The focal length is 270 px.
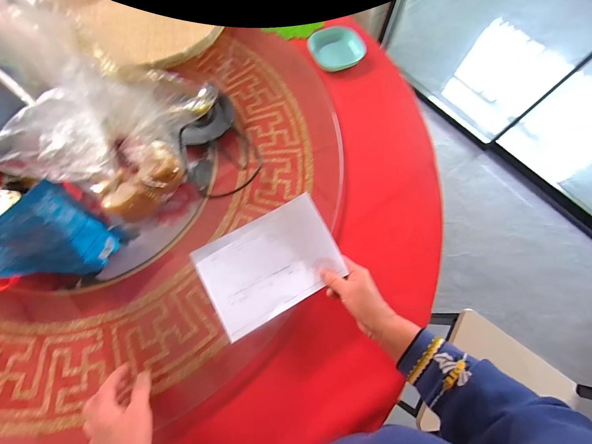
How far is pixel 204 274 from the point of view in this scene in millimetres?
411

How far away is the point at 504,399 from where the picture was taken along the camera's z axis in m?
0.289

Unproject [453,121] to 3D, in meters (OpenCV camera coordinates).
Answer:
(0.941, -0.600, 1.626)

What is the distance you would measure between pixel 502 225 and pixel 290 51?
5.026 ft

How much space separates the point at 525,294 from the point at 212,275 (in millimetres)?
1823

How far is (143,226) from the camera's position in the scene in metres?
0.521

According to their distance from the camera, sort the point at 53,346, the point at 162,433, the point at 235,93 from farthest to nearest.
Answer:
the point at 235,93, the point at 53,346, the point at 162,433

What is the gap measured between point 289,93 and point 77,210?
490mm

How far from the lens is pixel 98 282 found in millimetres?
494

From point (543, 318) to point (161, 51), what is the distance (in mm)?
2099

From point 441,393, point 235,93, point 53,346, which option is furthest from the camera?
point 235,93

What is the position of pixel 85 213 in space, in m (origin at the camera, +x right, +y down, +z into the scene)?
(-0.309, -0.012, 0.399)

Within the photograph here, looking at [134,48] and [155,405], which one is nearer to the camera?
[155,405]

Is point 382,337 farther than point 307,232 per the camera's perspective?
No

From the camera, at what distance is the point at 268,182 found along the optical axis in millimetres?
566

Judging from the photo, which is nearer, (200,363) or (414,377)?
(414,377)

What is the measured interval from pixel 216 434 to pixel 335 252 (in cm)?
34.1

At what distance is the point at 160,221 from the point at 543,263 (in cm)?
186.0

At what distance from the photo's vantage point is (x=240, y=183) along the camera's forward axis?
1.880 feet

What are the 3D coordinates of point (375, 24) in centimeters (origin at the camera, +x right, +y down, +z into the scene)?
(43.9, -109.8, 151.1)

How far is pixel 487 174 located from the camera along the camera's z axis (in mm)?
1555

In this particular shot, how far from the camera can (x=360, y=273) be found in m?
0.411

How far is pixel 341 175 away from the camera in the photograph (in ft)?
1.866
